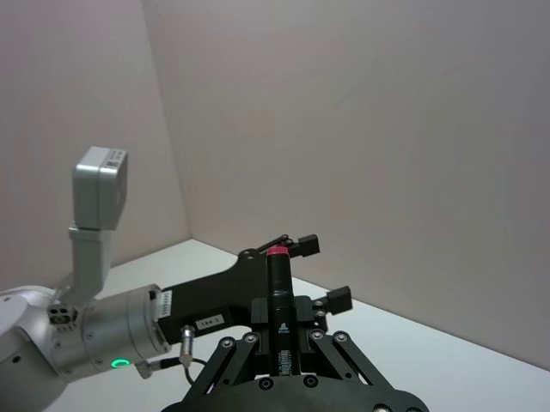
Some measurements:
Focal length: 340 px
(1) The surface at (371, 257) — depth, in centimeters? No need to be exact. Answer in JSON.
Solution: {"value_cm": 50}
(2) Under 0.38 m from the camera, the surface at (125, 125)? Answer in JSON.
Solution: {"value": false}
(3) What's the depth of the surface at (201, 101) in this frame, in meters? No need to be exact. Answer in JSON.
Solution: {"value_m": 0.75}
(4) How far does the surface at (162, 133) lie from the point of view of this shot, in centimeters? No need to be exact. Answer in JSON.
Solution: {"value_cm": 92}
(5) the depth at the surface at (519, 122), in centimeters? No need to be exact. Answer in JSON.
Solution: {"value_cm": 31}
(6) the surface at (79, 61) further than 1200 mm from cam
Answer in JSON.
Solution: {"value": false}
